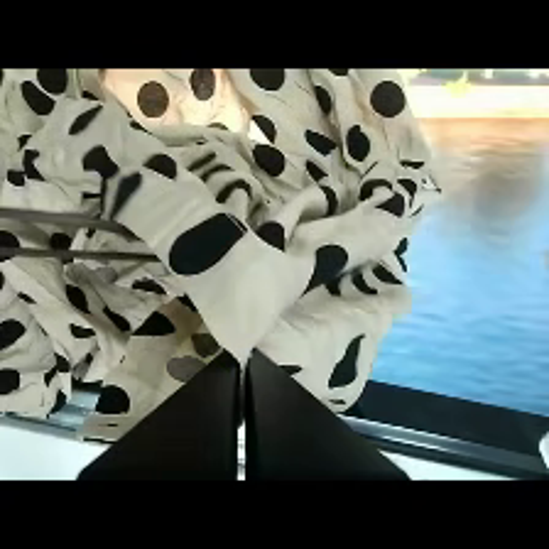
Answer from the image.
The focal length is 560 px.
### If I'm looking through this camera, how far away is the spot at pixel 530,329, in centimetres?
46.8 centimetres.

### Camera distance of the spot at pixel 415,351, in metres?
0.480 metres.

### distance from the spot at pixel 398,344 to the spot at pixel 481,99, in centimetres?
20.5 centimetres.

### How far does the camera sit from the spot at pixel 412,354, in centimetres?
48.1 centimetres.

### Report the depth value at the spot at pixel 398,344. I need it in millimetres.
480 millimetres.

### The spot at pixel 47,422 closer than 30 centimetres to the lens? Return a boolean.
False

